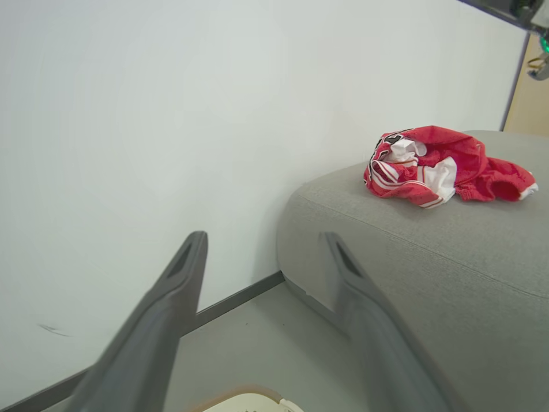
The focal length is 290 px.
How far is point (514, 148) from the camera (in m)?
0.718
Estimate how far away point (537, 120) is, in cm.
133.6
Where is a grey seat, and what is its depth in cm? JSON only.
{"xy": [493, 272], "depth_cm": 35.9}
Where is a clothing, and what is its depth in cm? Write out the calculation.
Position in the image: (429, 165)
Edge pixels: (365, 172), (504, 161)
Span in pixels = sqrt((504 - 365)^2 + (172 - 161)^2) = 139 px
Actual span: about 22.9 cm
Depth = focal length * actual span / span in pixels = 290 * 22.9 / 139 = 47.8 cm
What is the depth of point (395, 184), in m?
0.500
